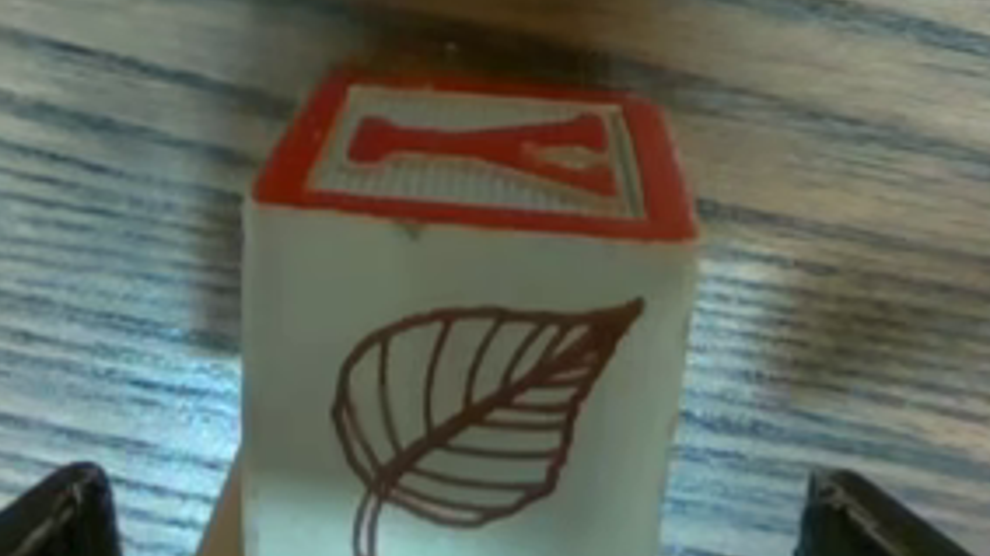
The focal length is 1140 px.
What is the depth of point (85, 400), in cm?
11.4
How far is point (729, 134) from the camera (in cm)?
10.0
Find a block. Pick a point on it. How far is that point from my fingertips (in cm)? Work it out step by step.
Where the fingertips would meet: pixel (449, 530), depth: about 9.5 cm
Block: pixel (467, 211), depth: about 7.3 cm
Forward = object depth - fingertip depth = 7.3 - 9.5 = -2.2 cm
Right of the fingertips: about 0.1 cm
Down from the fingertips: about -2.9 cm
Straight-line distance = sqrt(forward^2 + right^2 + down^2) = sqrt((-2.2)^2 + 0.1^2 + (-2.9)^2) = 3.6 cm
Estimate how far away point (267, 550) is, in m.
0.081
